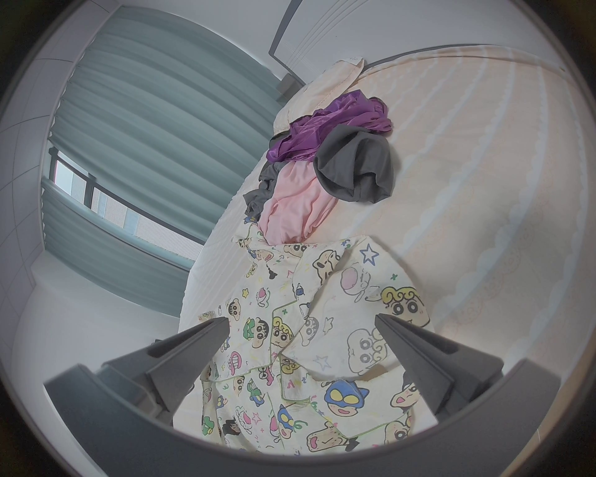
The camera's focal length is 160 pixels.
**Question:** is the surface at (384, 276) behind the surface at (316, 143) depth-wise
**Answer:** No

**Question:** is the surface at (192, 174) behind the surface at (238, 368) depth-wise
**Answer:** Yes

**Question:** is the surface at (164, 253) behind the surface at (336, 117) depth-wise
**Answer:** Yes

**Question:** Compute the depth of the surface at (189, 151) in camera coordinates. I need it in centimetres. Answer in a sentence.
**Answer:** The camera sees the surface at (189, 151) at a depth of 112.1 cm.

